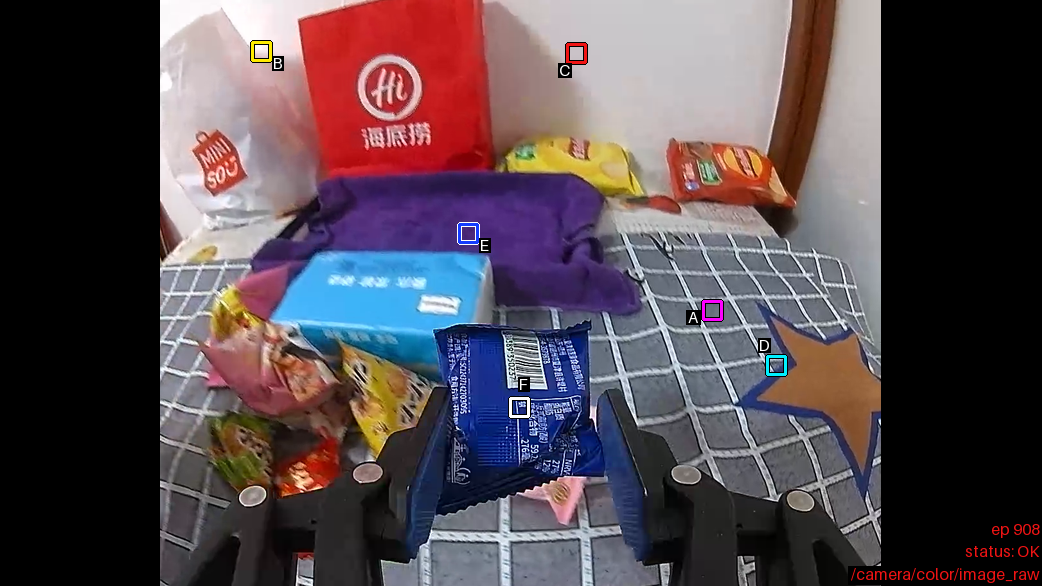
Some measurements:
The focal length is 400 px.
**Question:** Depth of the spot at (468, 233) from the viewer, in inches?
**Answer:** 16.6 inches

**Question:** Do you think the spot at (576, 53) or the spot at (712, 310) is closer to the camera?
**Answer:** the spot at (712, 310)

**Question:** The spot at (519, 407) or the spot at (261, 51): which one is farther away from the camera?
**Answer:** the spot at (261, 51)

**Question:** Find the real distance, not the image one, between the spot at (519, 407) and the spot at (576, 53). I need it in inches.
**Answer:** 20.6 inches

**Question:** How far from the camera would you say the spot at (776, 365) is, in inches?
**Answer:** 10.5 inches

